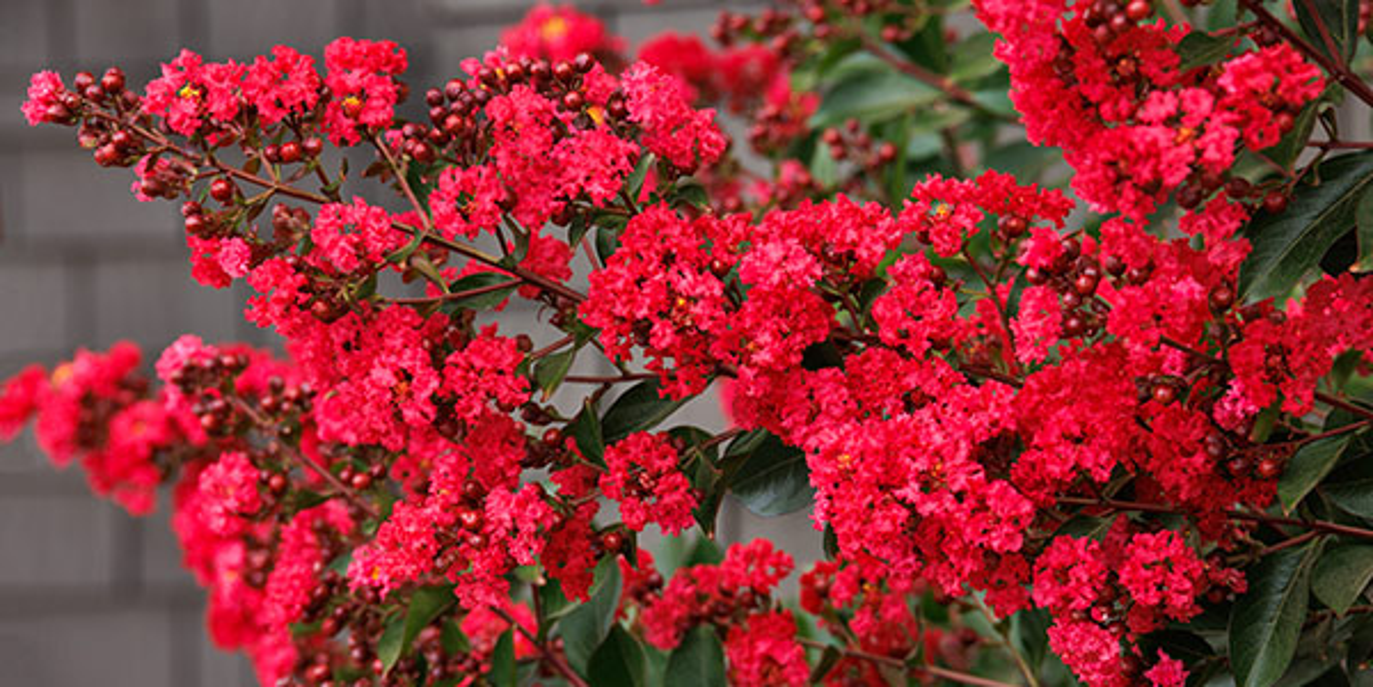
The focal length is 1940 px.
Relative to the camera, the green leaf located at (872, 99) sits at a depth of 37.2 inches.
